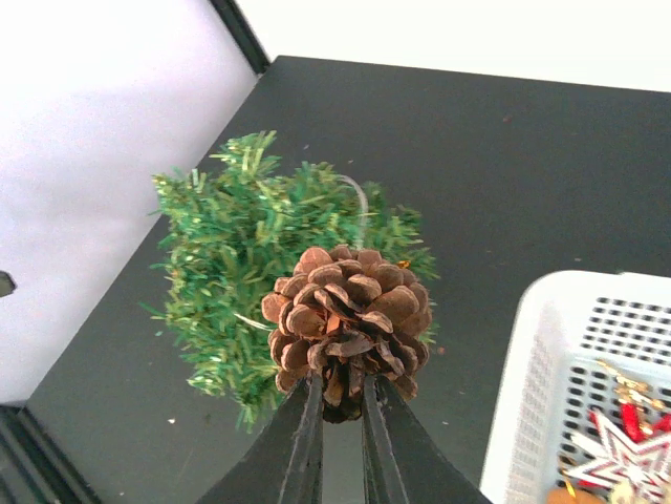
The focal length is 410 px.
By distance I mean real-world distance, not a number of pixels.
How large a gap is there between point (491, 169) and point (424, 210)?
0.093 meters

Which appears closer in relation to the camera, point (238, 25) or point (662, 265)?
point (662, 265)

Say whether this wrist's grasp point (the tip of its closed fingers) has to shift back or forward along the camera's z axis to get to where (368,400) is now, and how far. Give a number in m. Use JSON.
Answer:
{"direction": "back", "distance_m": 0.018}

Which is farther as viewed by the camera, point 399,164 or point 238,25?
point 238,25

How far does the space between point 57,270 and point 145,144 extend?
9.49 inches

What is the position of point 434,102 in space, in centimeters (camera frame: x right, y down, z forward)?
(14.4, -21.1, 57.2)

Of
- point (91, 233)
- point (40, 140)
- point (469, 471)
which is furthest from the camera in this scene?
point (91, 233)

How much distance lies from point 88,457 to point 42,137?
430mm

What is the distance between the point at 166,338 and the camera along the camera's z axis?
21.85 inches

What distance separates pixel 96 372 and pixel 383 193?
0.470 meters

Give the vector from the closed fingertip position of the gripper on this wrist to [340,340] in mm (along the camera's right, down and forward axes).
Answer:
(-1, -13, -2)

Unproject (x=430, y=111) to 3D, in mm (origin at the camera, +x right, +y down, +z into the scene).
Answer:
(137, -195, 566)

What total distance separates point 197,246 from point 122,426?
425 millimetres

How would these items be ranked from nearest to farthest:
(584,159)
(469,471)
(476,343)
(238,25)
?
(469,471) < (476,343) < (584,159) < (238,25)

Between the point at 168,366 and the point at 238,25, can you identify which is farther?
the point at 238,25

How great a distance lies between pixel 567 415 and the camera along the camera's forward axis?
0.350 meters

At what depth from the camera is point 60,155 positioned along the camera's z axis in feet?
1.904

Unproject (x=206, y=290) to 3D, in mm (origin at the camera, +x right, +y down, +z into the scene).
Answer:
(-64, 19, 211)

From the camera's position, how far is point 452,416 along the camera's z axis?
0.386 m

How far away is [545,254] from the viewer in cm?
42.3

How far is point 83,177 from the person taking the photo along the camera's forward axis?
24.17 inches

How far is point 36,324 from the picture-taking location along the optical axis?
0.623m

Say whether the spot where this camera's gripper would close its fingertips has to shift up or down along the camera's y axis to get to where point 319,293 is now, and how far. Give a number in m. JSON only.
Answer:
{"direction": "up", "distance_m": 0.024}

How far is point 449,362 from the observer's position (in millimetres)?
409

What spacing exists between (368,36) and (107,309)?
22.58 inches

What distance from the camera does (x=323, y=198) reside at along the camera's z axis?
236 millimetres

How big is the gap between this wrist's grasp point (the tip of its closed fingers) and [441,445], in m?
0.333
